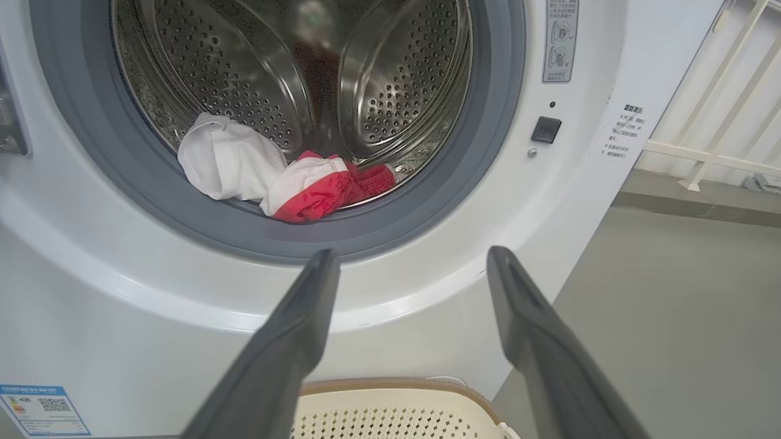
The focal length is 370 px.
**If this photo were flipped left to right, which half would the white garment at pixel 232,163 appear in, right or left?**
right

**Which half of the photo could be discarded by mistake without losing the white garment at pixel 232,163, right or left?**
right

